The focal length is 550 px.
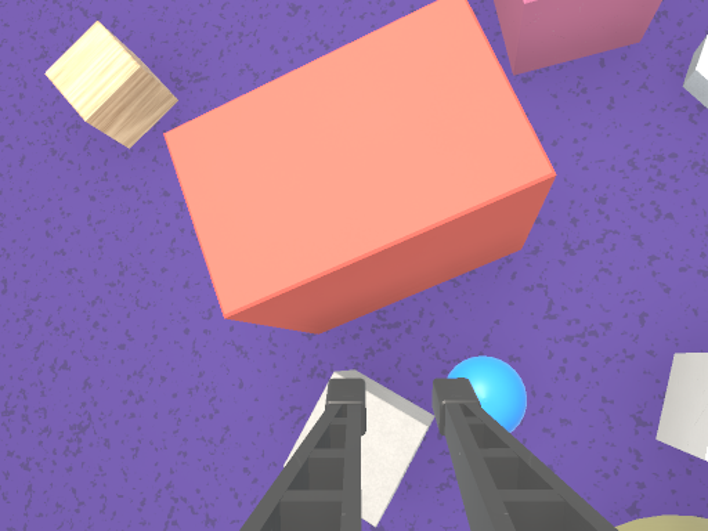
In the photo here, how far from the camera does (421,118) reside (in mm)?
140

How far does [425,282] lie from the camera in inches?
8.25

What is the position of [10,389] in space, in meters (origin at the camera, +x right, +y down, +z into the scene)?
(-0.162, 0.058, 0.259)

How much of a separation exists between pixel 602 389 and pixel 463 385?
95 mm

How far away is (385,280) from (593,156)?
11.0 cm

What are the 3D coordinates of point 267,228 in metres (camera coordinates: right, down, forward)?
(-0.023, -0.010, 0.144)

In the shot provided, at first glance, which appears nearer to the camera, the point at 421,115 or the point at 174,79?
the point at 421,115

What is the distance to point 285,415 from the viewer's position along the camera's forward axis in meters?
0.23

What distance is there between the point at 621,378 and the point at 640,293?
0.108ft

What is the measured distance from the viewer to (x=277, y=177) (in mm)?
146

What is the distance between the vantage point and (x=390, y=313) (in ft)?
0.75

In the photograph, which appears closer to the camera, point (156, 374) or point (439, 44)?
point (439, 44)

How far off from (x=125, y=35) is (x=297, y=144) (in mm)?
188

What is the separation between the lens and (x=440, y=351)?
0.22 meters

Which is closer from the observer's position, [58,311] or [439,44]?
[439,44]

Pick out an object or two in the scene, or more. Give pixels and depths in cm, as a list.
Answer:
- ball [495,389]: 18.8 cm
- box [362,174]: 14.1 cm
- cube [380,441]: 18.5 cm

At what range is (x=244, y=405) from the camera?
235 millimetres

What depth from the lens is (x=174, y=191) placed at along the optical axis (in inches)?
10.18
